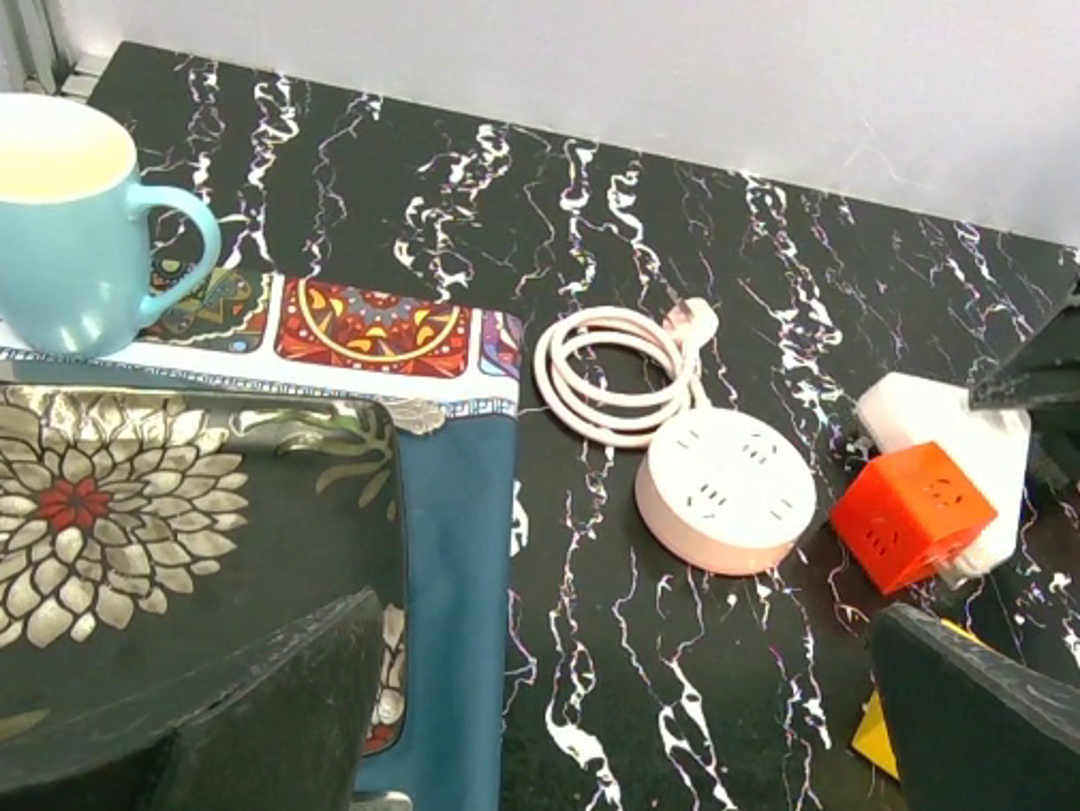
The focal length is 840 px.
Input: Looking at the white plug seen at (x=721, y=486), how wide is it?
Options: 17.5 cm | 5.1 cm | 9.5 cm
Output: 9.5 cm
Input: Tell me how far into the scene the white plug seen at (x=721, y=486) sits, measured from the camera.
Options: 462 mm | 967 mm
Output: 462 mm
